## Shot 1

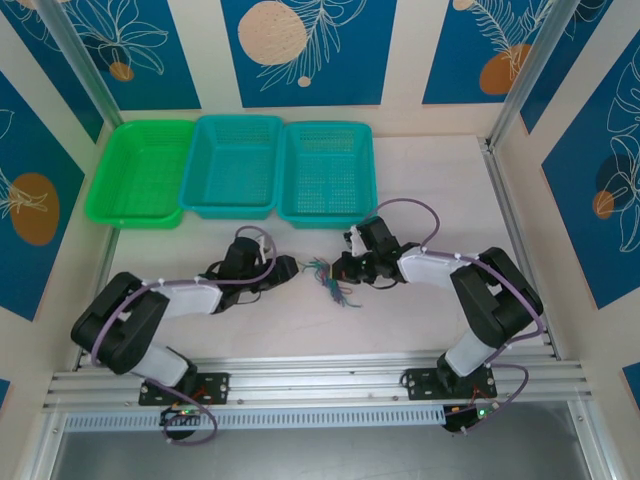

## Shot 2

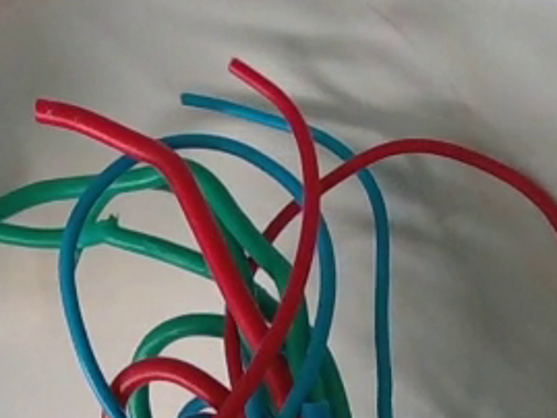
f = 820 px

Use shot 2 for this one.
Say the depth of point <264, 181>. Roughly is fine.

approx. 138 mm

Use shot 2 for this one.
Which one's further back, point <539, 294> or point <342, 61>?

point <342, 61>

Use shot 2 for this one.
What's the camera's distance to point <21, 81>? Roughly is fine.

approx. 191 mm

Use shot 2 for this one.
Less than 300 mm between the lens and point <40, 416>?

yes

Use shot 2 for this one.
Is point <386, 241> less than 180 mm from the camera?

yes

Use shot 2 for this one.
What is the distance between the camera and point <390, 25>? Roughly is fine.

approx. 117 mm

